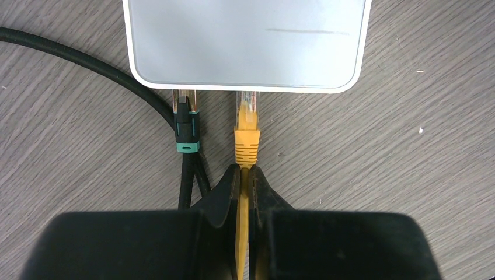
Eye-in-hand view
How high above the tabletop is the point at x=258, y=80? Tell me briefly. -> Its height is 22 mm.
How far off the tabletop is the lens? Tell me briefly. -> It's 138 mm up.
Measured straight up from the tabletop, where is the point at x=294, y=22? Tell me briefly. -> Its height is 22 mm.
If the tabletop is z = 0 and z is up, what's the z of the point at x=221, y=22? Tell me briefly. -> Its height is 22 mm.
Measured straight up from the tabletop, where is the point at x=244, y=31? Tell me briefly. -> Its height is 22 mm.
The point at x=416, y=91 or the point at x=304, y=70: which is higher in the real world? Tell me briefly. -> The point at x=304, y=70 is higher.
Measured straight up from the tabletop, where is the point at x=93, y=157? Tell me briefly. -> Its height is 0 mm.
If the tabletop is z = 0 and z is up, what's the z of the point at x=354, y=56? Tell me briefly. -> It's 22 mm up.
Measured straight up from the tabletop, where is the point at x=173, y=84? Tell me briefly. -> Its height is 22 mm.
